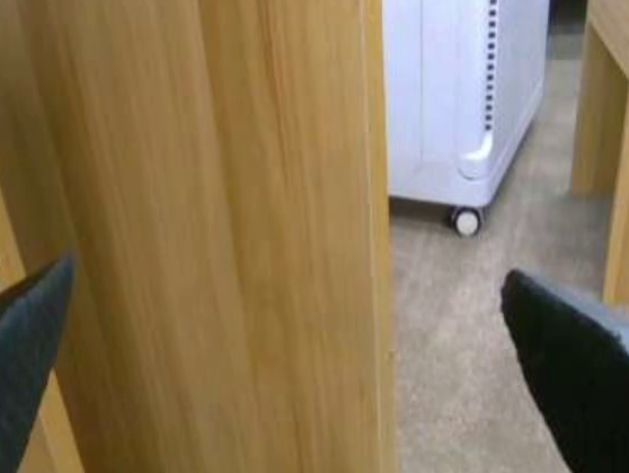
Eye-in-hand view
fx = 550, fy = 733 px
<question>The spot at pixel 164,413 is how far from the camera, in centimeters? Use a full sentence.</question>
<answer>Along the camera's viewing axis, the spot at pixel 164,413 is 40.2 centimeters out.</answer>
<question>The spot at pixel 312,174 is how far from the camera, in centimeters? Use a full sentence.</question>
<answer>Along the camera's viewing axis, the spot at pixel 312,174 is 28.5 centimeters out.</answer>
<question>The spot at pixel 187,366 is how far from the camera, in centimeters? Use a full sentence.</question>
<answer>Along the camera's viewing axis, the spot at pixel 187,366 is 37.3 centimeters out.</answer>
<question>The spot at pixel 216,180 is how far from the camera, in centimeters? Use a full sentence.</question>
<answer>Along the camera's viewing axis, the spot at pixel 216,180 is 31.1 centimeters out.</answer>
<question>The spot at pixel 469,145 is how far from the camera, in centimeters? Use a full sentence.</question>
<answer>Along the camera's viewing axis, the spot at pixel 469,145 is 100.4 centimeters out.</answer>
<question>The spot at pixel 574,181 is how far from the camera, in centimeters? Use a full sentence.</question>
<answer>Along the camera's viewing axis, the spot at pixel 574,181 is 121.9 centimeters out.</answer>
